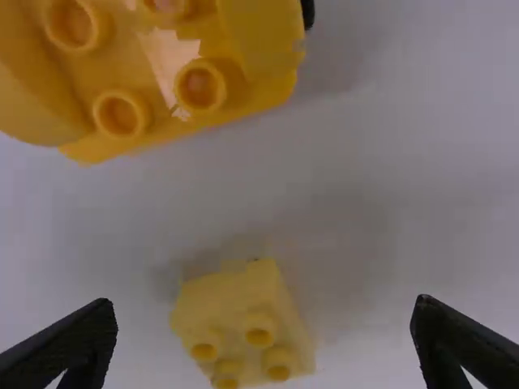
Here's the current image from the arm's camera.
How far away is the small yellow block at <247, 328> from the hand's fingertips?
~7 mm

